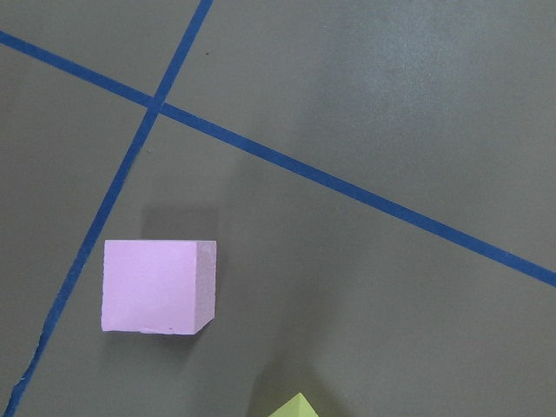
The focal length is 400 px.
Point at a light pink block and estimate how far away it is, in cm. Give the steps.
Position in the image: (159, 282)
Opposite edges: (158, 333), (159, 241)
Span in the image = sqrt((159 - 158)**2 + (333 - 241)**2) = 92 px
True span ~ 6.0 cm
Distance from the camera = focal length * true span / span in the image = 400 * 6.0 / 92 = 26.1 cm
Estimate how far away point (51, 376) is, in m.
0.32
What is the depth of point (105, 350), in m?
0.32
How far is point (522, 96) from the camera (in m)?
0.32
